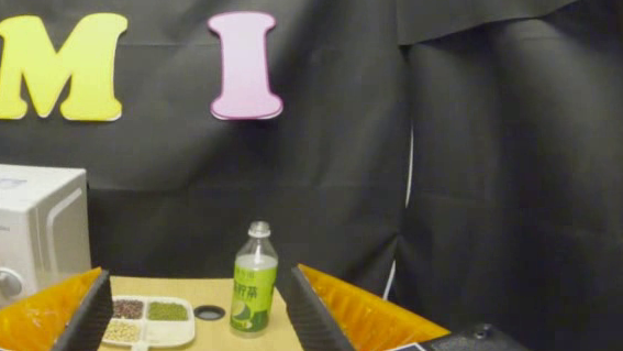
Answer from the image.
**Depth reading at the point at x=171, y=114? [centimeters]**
73.6

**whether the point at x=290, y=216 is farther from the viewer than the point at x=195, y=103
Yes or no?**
yes

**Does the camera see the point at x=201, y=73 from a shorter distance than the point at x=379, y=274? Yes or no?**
yes

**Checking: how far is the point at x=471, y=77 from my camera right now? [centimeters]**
70.0

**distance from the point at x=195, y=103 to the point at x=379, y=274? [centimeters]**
73.1

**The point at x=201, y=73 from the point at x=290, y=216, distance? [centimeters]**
44.1

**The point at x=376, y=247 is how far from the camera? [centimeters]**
95.5

